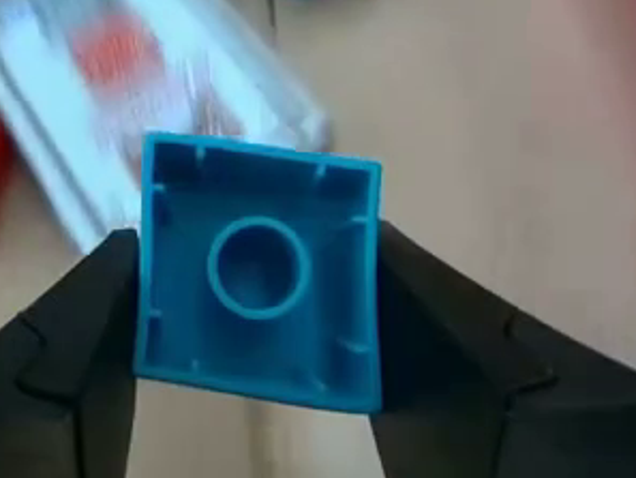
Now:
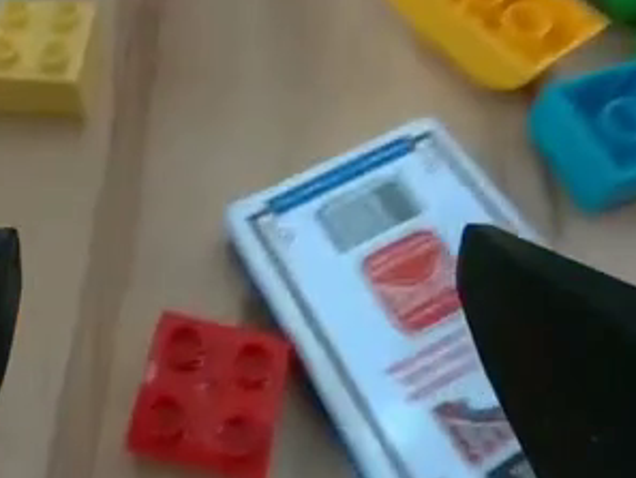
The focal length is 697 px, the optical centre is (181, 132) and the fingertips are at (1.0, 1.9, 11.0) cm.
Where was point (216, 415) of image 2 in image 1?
out of view
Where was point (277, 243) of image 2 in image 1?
out of view
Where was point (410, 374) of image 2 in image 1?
[93, 117]
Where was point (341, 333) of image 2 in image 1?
[36, 93]
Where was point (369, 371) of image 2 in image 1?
[61, 123]
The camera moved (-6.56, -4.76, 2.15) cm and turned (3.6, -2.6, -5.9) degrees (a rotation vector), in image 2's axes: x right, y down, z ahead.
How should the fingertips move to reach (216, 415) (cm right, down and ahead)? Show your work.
Same point in image 1: out of view, so can't triangulate
Estimated depth: about 15.5 cm
Right of the camera = (x - centre x) * depth / focal length = (216 - 181) * 15.5 / 697 = 0.8 cm
Down from the camera = (y - centre y) * depth / focal length = (415 - 132) * 15.5 / 697 = 6.3 cm
From the fingertips = (right, down, depth) - fingertips = (0.8, 6.3, 15.5) - (1.0, 1.9, 11.0) = (-0.2, 4.4, 4.5) cm
Is that point where the fingertips would close? no
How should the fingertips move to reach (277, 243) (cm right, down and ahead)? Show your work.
Same point in image 1: out of view, so can't triangulate
Estimated depth: about 17.7 cm
Right of the camera = (x - centre x) * depth / focal length = (277 - 181) * 17.7 / 697 = 2.4 cm
Down from the camera = (y - centre y) * depth / focal length = (243 - 132) * 17.7 / 697 = 2.8 cm
From the fingertips = (right, down, depth) - fingertips = (2.4, 2.8, 17.7) - (1.0, 1.9, 11.0) = (1.4, 0.9, 6.7) cm
Is that point where the fingertips would close? no
